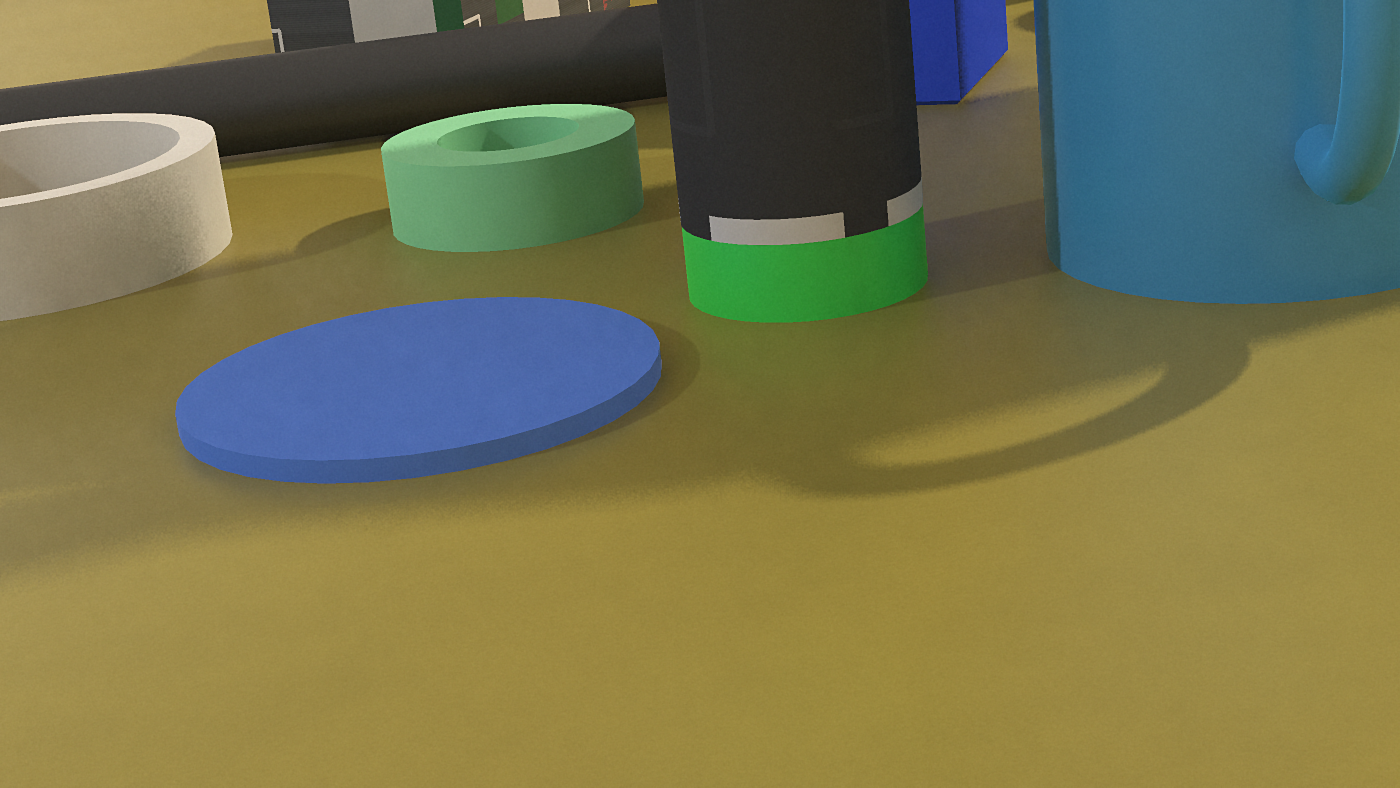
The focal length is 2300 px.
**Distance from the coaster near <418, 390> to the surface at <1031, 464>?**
11.1 cm

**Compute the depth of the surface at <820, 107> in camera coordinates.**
41.3 cm

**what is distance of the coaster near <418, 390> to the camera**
39.8 cm

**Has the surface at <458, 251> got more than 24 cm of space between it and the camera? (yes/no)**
yes

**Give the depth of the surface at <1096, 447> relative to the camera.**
35.2 cm

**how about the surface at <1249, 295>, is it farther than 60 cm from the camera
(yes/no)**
no

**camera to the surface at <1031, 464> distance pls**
34.8 cm

